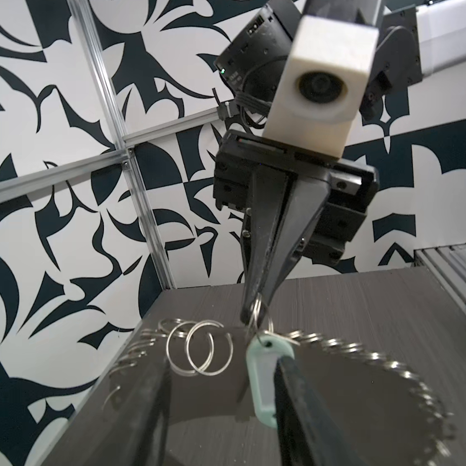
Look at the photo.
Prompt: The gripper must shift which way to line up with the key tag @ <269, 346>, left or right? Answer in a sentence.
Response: To reach the key tag @ <269, 346>, the hand has to go right.

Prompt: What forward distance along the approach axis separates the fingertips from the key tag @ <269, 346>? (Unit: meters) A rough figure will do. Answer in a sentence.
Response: Projected onto the approach axis, the distance from the fingertips to the key tag @ <269, 346> comes to 0.03 m.

